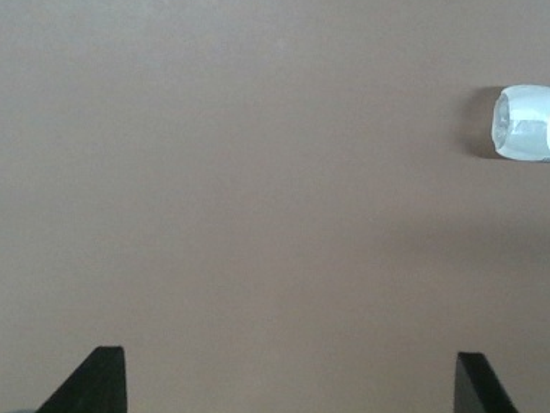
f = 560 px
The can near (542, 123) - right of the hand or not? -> Yes.
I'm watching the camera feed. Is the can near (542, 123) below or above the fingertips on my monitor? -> Above.
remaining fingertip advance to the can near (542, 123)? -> ~37.0 centimeters.
